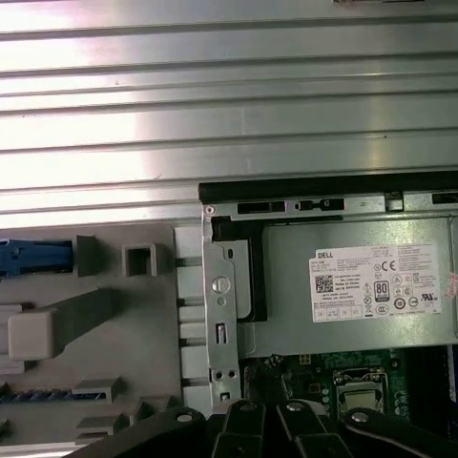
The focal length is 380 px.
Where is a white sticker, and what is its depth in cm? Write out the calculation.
Pixel: (359, 281)
Edge pixels: (310, 286), (438, 277)
Apparent size = sqrt((438 - 310)**2 + (286 - 277)**2) = 128 px
Physical size ~ 7.7 cm
Depth = focal length * physical size / apparent size = 380 * 7.7 / 128 = 22.9 cm
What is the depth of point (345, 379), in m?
0.356
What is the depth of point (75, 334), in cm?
27.4
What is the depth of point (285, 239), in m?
0.222
